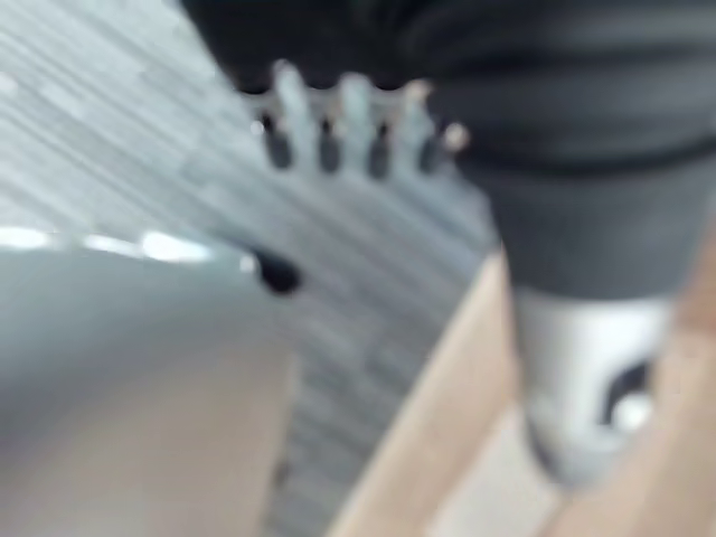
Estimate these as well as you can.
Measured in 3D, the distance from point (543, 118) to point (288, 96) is 0.54 meters.
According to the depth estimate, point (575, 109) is 0.07 meters from the camera.
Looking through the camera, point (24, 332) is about 0.13 meters away.
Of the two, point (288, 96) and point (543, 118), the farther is point (288, 96).
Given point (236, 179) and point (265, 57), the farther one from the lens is point (236, 179).
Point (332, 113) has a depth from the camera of 0.13 meters.
